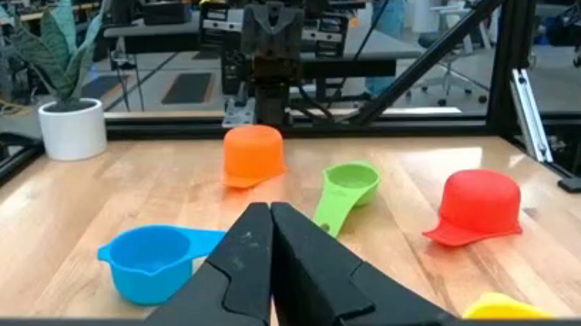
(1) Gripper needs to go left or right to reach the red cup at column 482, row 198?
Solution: right
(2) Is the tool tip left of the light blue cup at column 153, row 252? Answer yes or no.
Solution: no
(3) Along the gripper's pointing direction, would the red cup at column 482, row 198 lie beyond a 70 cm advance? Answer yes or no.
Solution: no
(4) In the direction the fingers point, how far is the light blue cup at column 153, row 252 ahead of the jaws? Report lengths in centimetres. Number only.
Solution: 26.0
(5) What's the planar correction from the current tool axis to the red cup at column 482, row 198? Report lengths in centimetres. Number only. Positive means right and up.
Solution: 24.0, -14.3
